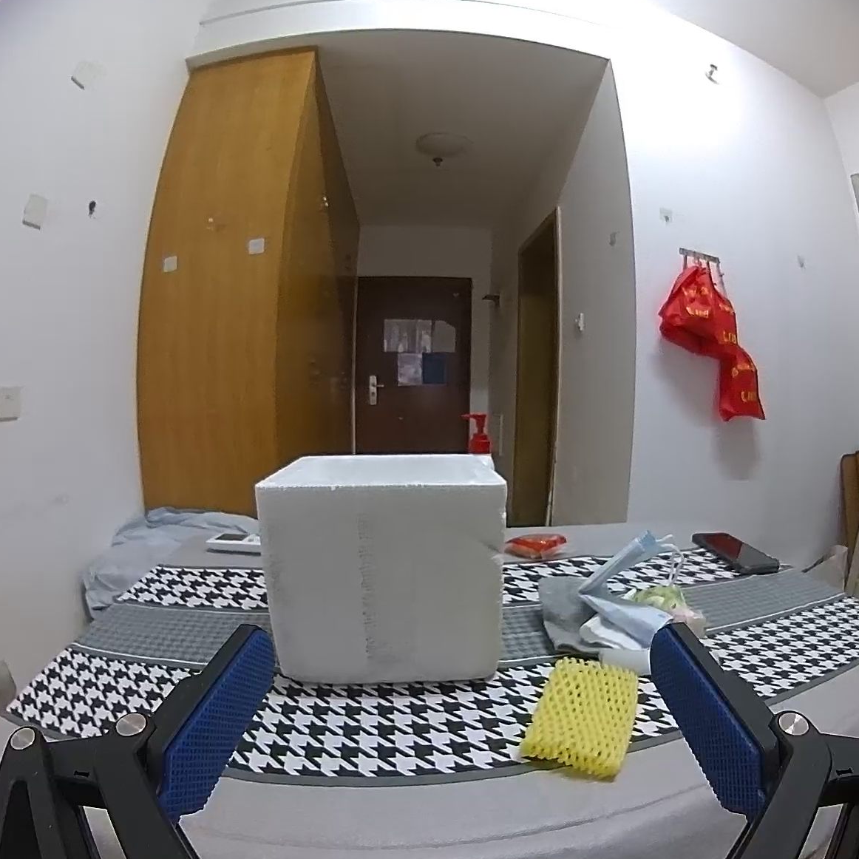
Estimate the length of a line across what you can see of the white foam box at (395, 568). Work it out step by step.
True size ≈ 17.2 cm
Opposite edges: (264, 571), (501, 567)
Size in the image = √((501 − 264)² + (571 − 567)²) = 237 px
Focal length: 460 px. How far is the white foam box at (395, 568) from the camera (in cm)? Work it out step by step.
Depth = focal length × true size / size in the image = 460 × 17.2 / 237 = 33.4 cm
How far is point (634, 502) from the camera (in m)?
1.596
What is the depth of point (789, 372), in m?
1.581
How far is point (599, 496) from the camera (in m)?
1.838
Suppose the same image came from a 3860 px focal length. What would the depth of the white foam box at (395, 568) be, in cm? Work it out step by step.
Depth = focal length × true size / size in the image = 3860 × 17.2 / 237 = 280.1 cm
